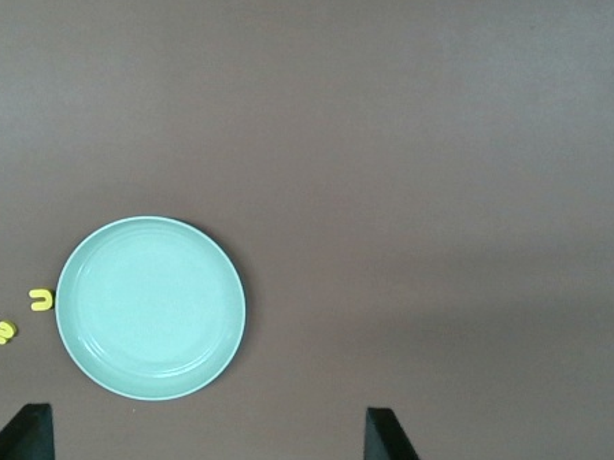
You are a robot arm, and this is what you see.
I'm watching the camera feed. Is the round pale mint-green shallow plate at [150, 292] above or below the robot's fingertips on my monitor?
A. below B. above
B.

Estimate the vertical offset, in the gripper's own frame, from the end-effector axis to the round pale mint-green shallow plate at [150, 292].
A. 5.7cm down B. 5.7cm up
A.

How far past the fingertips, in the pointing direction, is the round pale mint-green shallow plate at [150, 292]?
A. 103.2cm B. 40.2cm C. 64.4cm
B.

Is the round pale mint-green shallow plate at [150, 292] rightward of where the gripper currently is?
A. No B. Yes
A.

